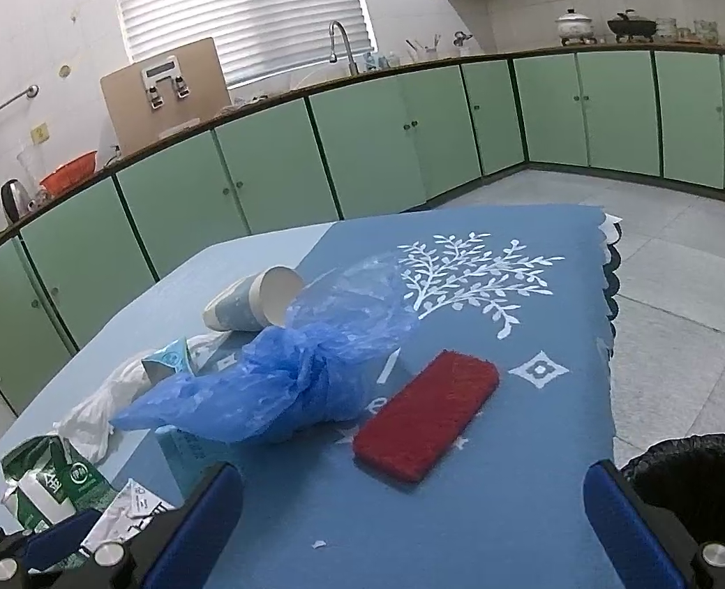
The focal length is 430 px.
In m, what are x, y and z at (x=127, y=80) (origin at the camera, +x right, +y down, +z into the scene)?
(-1.034, -0.948, 1.484)

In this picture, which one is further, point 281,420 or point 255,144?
point 255,144

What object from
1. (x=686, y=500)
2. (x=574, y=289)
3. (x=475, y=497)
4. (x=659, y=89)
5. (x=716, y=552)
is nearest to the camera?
(x=716, y=552)

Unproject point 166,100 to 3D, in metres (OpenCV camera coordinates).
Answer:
(-0.870, -0.865, 1.599)

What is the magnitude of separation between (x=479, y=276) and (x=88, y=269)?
5.075 feet

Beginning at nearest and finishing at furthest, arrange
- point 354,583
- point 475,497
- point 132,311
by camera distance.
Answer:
point 354,583 → point 475,497 → point 132,311

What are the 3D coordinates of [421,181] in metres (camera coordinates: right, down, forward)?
(0.290, -0.583, 2.122)

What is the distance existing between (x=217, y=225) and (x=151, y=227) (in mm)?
276

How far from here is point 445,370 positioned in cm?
22.7

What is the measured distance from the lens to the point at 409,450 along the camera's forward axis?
0.185 metres

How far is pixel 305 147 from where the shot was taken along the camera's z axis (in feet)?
5.834

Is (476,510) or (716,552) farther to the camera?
(476,510)

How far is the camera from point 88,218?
4.447ft

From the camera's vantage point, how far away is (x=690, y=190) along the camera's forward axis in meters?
1.620

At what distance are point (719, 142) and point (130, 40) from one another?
285.5 cm

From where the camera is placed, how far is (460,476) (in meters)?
0.175

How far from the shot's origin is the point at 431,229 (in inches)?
17.89

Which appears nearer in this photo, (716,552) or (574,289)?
(716,552)

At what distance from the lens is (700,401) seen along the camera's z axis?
67.0 centimetres

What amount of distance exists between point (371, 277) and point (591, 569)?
0.200 m

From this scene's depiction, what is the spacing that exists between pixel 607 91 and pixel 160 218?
218.1cm

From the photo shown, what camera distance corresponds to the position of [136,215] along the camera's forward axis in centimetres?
149.0

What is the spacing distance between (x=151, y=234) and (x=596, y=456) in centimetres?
169.8
